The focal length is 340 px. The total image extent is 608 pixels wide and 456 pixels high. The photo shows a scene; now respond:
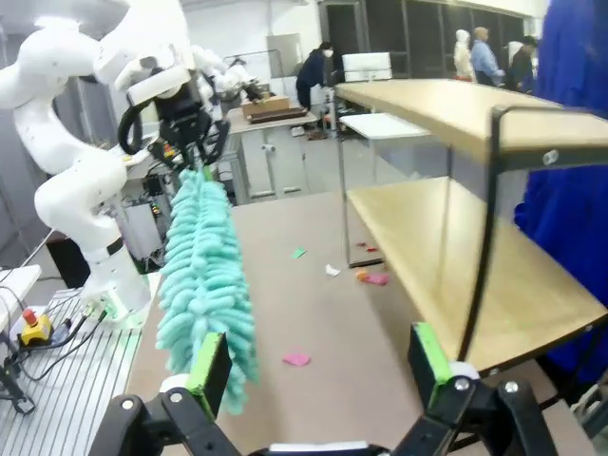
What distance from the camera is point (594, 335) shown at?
417 mm

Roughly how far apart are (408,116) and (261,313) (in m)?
0.418

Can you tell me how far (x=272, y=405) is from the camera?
41.0 centimetres

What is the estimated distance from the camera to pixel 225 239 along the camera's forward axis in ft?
0.978

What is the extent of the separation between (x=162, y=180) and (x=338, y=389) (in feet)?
6.868

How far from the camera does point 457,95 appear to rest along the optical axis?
0.319 meters

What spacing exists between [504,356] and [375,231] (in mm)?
246

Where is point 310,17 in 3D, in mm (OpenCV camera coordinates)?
(98, -3886, 5223)

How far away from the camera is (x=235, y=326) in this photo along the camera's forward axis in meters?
0.218

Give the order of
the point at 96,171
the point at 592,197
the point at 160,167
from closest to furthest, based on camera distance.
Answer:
the point at 592,197
the point at 96,171
the point at 160,167

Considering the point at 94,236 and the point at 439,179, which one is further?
the point at 94,236

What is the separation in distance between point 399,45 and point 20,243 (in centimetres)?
689.8

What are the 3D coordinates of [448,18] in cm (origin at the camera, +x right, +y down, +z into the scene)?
(277.0, -418.7, 522.9)

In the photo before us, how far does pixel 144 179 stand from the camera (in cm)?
210.7

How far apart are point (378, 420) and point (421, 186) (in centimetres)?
38.1

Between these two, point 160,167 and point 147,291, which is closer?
point 147,291

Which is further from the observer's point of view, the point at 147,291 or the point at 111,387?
the point at 147,291

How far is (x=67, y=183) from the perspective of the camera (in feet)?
1.963

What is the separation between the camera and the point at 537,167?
0.156m

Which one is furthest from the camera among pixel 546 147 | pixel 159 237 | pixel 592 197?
pixel 159 237

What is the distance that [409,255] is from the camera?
1.289 ft

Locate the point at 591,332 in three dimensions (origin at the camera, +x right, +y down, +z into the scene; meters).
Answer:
(0.495, 0.167, 0.424)

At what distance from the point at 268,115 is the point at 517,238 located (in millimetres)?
2049
